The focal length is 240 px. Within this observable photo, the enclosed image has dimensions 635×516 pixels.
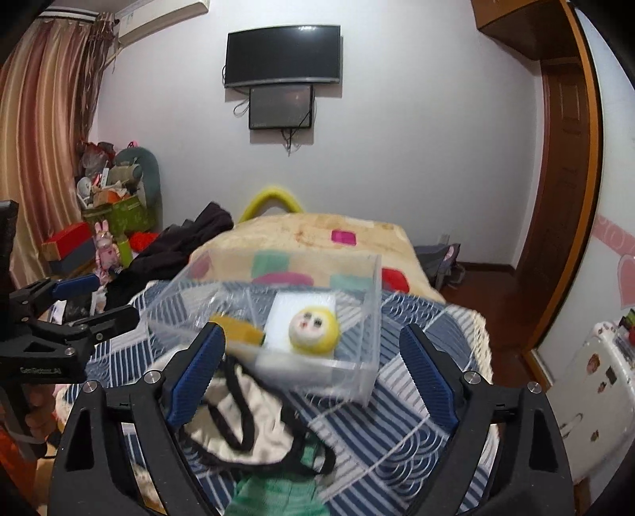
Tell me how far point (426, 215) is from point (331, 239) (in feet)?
3.735

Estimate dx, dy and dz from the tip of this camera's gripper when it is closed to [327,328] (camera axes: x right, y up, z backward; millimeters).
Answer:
(14, -22, -86)

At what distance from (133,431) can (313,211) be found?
160.1cm

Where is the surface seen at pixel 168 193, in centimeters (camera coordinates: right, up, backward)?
(-110.0, 54.5, -161.6)

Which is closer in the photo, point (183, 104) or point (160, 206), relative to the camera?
point (183, 104)

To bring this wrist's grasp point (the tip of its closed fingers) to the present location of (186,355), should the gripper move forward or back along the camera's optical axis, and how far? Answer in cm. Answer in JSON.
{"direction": "back", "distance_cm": 5.0}

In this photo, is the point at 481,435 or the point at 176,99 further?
the point at 176,99

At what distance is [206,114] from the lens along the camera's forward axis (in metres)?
1.345

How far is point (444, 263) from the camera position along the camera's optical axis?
145.5 cm

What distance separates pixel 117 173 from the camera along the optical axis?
1.326 metres

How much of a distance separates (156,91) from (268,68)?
0.910 m

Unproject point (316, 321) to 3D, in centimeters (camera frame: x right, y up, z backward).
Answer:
(0.5, -5.3, -22.0)

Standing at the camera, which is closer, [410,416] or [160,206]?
[410,416]

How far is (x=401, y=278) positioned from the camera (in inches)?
24.85

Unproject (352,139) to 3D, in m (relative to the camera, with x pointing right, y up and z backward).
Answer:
(0.264, 0.792, -1.408)

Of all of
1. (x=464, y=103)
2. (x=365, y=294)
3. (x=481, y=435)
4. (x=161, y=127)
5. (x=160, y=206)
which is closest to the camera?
(x=481, y=435)

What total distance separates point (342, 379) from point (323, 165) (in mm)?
1508

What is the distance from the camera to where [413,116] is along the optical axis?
1291 millimetres

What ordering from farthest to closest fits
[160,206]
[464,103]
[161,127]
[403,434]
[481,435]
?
[160,206] → [161,127] → [464,103] → [403,434] → [481,435]

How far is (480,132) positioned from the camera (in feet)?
4.156

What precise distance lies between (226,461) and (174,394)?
13.0 centimetres

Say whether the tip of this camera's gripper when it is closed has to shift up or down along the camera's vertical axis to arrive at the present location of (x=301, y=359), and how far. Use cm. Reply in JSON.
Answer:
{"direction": "down", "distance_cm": 3.9}

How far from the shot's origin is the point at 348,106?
130.6 centimetres

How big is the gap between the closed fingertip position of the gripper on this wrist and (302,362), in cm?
7.3

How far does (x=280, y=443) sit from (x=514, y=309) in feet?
6.289

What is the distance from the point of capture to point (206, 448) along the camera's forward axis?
0.135 metres

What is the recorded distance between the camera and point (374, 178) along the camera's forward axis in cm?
152.5
